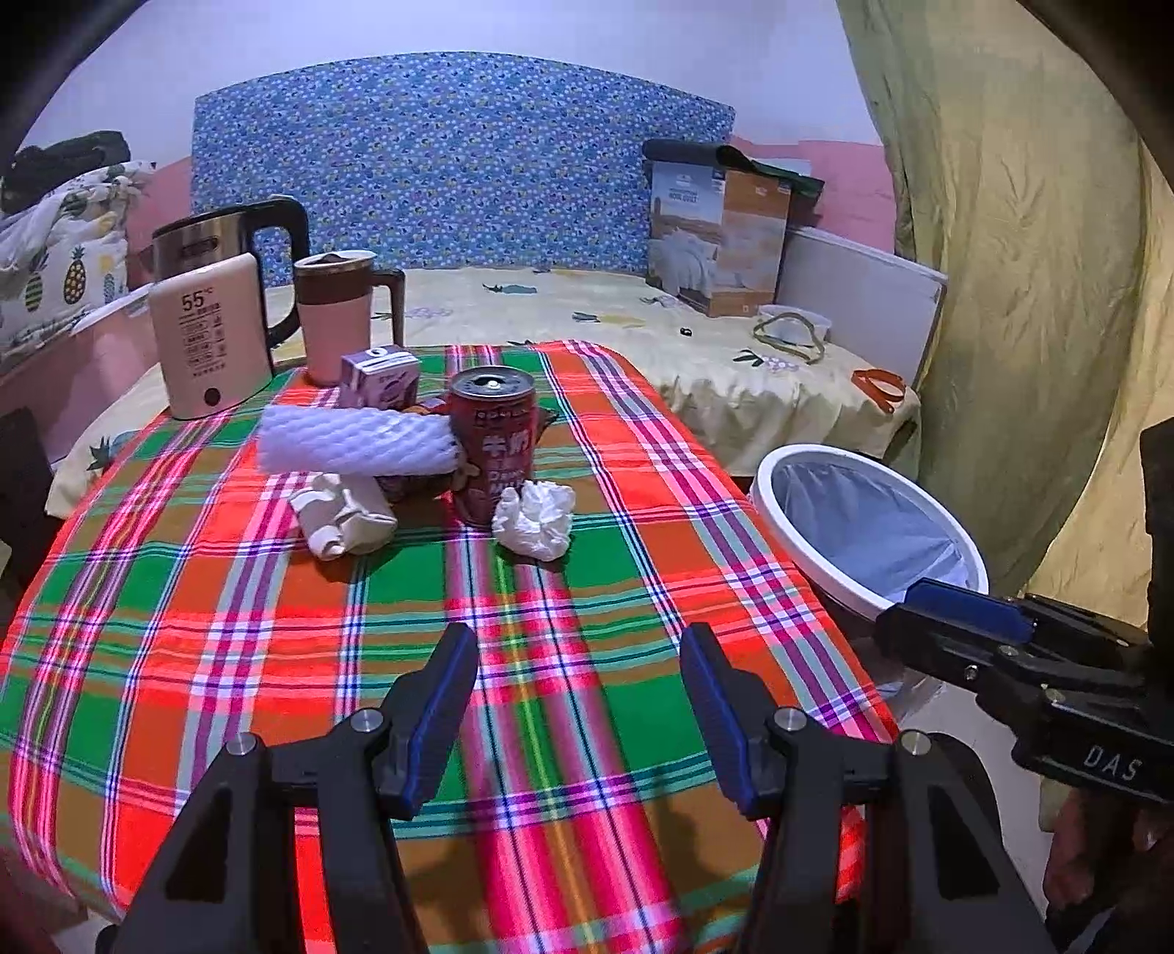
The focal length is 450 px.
**If the items were listed from top to bottom as they appear in the image, would the tissue at (532,525) come after the pink mug at (332,282)?**
yes

**Viewed from the camera, which direction does the cream kettle at (226,339) move if it trades places with the tissue at (532,525): left or right?**
right

**If this photo were turned upside down, would the tissue at (532,525) show up to the right or left of the pink mug at (332,282)?**
left

**If an object sitting exactly at the photo's centre swapped places with the cream kettle at (226,339), which way would that object move, left or right?**
left

